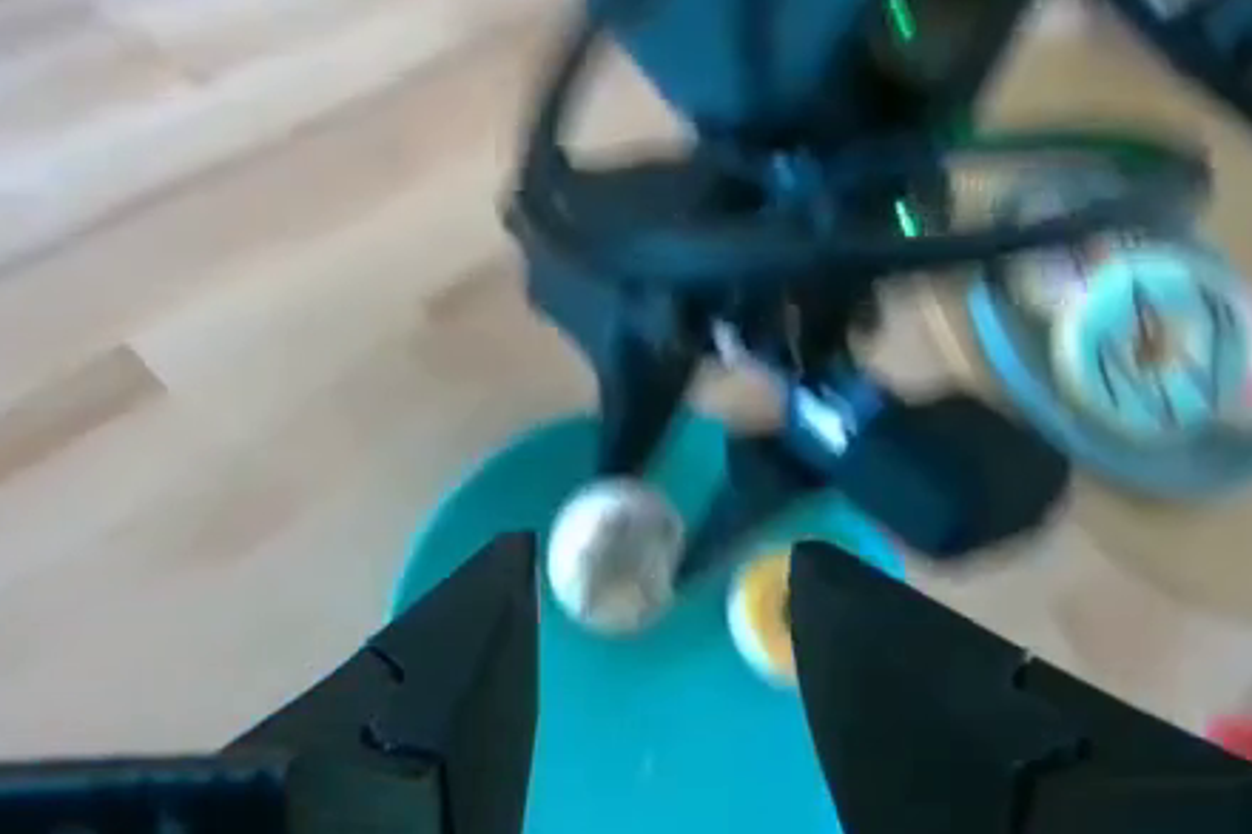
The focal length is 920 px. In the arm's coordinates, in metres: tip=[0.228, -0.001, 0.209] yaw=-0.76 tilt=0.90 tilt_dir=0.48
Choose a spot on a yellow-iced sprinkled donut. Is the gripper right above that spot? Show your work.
Yellow-iced sprinkled donut: at (761, 587)
Spot straight below the gripper: (372, 780)
Offset right in the picture ≈ 0.126 m
Offset up in the picture ≈ 0.066 m
Picture right, in the arm's axes = (cos(yaw), sin(yaw)) = (cos(-0.76), sin(-0.76)) = (0.725, -0.689)
Picture up, in the arm's axes = (-sin(yaw), cos(yaw)) = (0.689, 0.725)
Move = offset right × picture right + offset up × picture up = 0.126 × (0.725, -0.689) + 0.066 × (0.689, 0.725) = (0.137, -0.039) m
New position = tip + move = (0.228, -0.001) + (0.137, -0.039) = (0.365, -0.040) m
Distance to move = √(0.137² + (-0.039)²) = 0.142 m
Lined up (within 0.02 m)? 0.142 ≥ 0.02, so no
